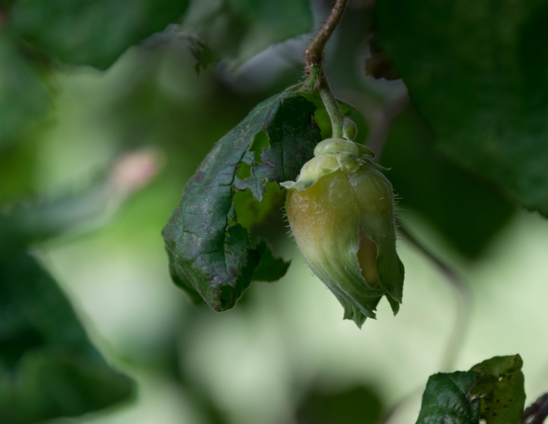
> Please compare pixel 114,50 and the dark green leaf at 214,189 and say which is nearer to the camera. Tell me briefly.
The dark green leaf at 214,189 is in front.
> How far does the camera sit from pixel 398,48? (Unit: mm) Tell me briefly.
It's about 189 millimetres away.
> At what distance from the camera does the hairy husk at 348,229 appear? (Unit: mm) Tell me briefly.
It's 138 millimetres away.
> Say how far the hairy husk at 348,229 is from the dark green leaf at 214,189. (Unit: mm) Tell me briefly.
That's roughly 27 millimetres.
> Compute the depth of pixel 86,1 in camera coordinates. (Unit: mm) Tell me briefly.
Somewhere near 201 millimetres.
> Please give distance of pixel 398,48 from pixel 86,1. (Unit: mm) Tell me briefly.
roughly 79 millimetres
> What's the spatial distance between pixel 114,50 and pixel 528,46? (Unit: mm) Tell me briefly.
Roughly 100 millimetres in a straight line.
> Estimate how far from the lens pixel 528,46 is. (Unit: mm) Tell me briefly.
The camera is 185 millimetres from pixel 528,46.
